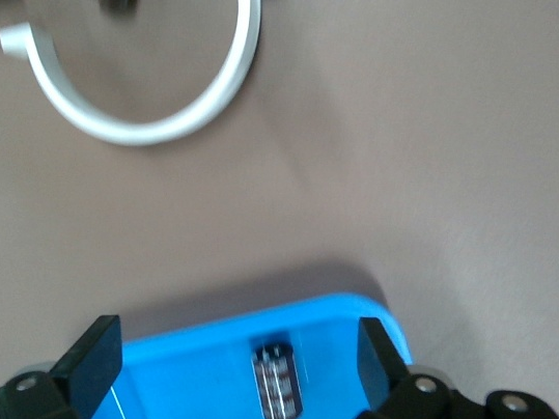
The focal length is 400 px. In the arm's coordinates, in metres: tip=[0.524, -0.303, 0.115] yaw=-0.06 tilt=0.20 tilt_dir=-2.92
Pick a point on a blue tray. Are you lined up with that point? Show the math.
Blue tray: pixel (186, 380)
Spot straight below the gripper: (283, 251)
Gap right in the image ≈ -0.079 m
Gap up in the image ≈ -0.108 m
Image right, in the arm's axes = (cos(yaw), sin(yaw)) = (cos(-0.06), sin(-0.06)) = (0.998, -0.060)
Image up, in the arm's axes = (-sin(yaw), cos(yaw)) = (0.060, 0.998)
Move = gap right · image right + gap up · image up = -0.079 · (0.998, -0.060) + (-0.108) · (0.060, 0.998) = (-0.085, -0.103) m
Target = tip + move = (0.524, -0.303) + (-0.085, -0.103) = (0.439, -0.406) m
Distance to move = √((-0.085)² + (-0.103)²) = 0.134 m
Lined up (within 0.02 m)? 0.134 ≥ 0.02, so no
